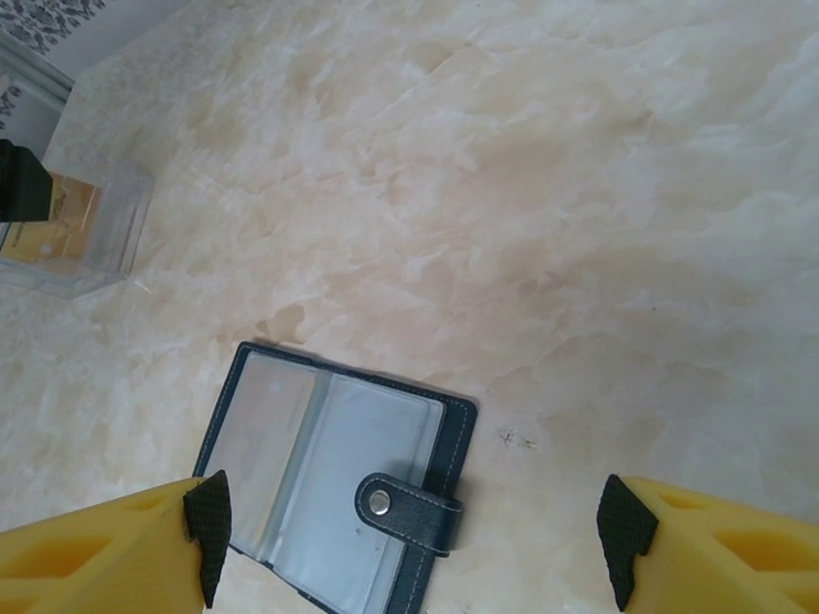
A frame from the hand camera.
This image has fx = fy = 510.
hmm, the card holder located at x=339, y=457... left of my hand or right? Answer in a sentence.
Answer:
To line up with the card holder located at x=339, y=457, the gripper must shift left.
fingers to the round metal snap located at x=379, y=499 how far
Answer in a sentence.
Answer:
The distance from the fingertips to the round metal snap located at x=379, y=499 is 11.9 cm.
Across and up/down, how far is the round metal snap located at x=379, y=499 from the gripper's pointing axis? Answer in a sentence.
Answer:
Move the gripper 1.3 cm to the left and 8.5 cm down.
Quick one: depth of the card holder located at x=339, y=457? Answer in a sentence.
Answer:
The scene depth at the card holder located at x=339, y=457 is 23.6 cm.
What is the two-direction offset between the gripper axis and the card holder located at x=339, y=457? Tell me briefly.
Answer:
Go 3.3 cm to the left and 9.2 cm down.
